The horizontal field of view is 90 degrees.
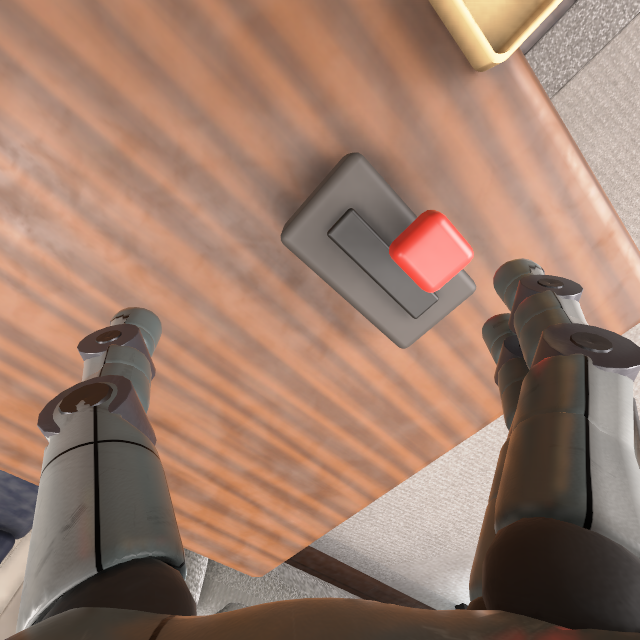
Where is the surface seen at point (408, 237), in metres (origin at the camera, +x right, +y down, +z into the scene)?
(0.057, -0.053, 0.205)

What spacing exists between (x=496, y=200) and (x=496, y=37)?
0.393 feet

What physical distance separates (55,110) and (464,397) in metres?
0.493

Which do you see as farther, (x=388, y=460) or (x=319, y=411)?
(x=388, y=460)

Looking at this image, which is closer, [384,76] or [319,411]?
[384,76]

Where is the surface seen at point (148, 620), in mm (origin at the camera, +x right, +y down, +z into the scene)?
(-19, 34, 35)

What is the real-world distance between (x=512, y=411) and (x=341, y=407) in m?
0.319

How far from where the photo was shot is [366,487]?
46.4 cm

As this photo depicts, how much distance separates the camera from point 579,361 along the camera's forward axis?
0.062 metres

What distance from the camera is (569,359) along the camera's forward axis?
63mm

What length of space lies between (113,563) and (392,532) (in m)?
2.128

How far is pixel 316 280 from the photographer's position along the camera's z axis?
0.321m

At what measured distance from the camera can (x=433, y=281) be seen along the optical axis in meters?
0.213

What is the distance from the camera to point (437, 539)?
1.823m

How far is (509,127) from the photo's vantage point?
0.268m

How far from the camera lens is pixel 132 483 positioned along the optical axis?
0.058m

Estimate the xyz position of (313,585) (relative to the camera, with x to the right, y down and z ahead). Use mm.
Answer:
(-30, 1211, 1443)

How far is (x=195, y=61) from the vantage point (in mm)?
241

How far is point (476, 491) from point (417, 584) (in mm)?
925

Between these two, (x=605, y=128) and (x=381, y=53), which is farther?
(x=605, y=128)

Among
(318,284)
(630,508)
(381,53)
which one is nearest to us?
(630,508)

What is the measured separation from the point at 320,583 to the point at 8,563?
142.4cm

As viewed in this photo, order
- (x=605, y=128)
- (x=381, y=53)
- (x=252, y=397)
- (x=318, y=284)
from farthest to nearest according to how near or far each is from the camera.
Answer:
(x=605, y=128) > (x=252, y=397) > (x=318, y=284) > (x=381, y=53)
